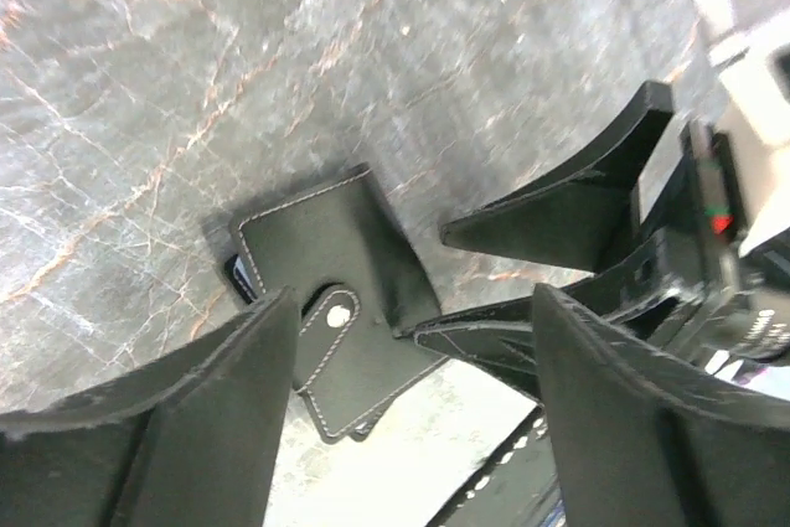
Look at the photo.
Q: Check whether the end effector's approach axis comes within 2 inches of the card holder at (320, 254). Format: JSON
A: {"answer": false}
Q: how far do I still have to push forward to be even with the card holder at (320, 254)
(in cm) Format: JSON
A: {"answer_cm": 5.3}
